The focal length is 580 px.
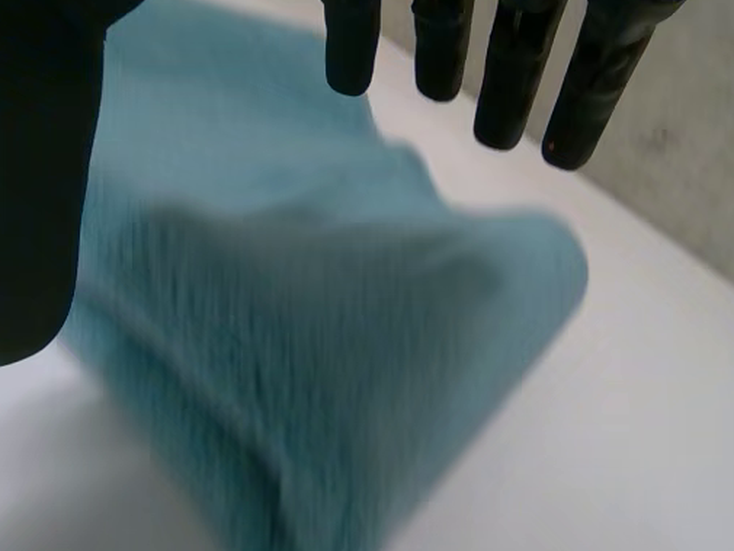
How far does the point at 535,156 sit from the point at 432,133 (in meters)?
0.13

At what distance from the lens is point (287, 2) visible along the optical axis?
2.151 ft

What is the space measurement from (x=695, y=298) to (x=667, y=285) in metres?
0.03

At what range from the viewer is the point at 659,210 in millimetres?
607

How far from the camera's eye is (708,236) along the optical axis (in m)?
0.59

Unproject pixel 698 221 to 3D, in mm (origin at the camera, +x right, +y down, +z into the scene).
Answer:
(331, -54, 593)

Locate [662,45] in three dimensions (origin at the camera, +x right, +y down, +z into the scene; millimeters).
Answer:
(281, -219, 566)

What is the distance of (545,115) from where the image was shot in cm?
63.4

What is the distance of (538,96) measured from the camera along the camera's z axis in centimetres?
63.1

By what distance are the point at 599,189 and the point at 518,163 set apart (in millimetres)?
112

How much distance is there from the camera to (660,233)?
0.61 m

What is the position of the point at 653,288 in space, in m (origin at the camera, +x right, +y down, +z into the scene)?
(0.246, 0.012, 0.508)

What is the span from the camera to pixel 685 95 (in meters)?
0.57

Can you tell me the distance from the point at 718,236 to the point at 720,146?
0.288ft

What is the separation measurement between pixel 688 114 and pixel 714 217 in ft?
0.34

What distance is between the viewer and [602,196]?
61.0 cm

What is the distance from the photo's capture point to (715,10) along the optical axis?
0.54 meters
